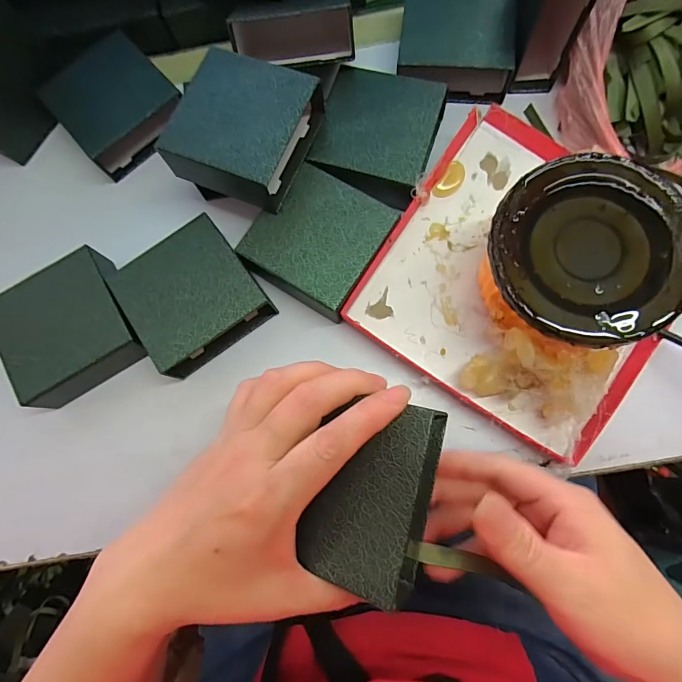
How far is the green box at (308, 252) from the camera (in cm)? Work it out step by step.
Endpoints: (345, 182), (283, 290)
Actual span ≈ 9.5 cm
Span in the image = √((345 - 283)² + (290 - 182)²) = 125 px
Focal length ≈ 410 px
Distance = focal length × actual span / span in the image = 410 × 9.5 / 125 = 31.2 cm
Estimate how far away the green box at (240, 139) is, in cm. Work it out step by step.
Endpoints: (271, 64), (213, 192)
Actual span ≈ 10.4 cm
Span in the image = √((271 - 213)² + (192 - 64)²) = 141 px
Distance = focal length × actual span / span in the image = 410 × 10.4 / 141 = 30.2 cm
